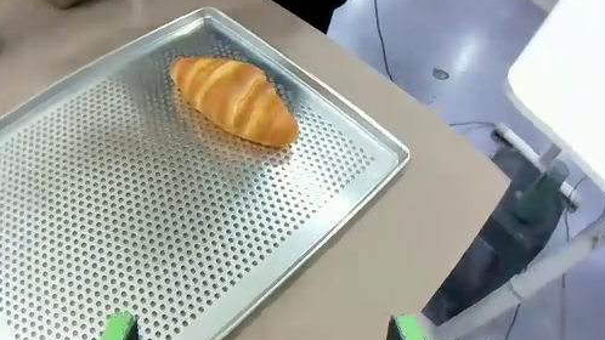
**Would the tray @ (100, 202) slide through a gap that the croissant only barely fits through?**
no

**If you resized a life-size image of the tray @ (100, 202) to match the actual dimensions of the croissant, would you be enlarging it?**
no

